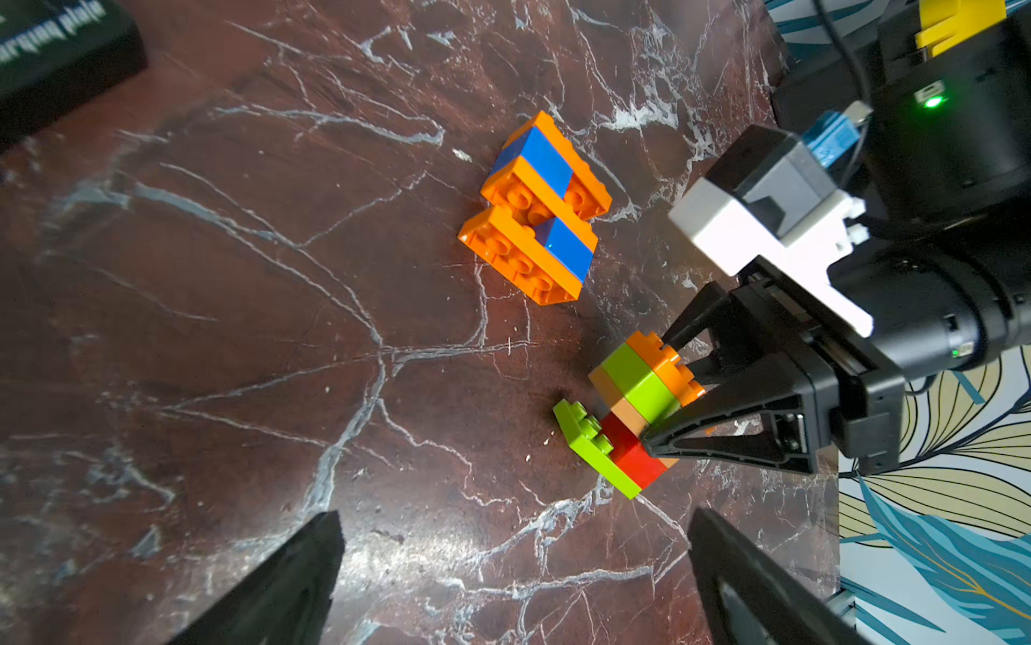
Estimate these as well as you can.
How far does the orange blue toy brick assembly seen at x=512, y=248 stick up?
It stands 1.2 inches high.
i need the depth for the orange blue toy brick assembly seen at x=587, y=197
Close to 8.3 inches.
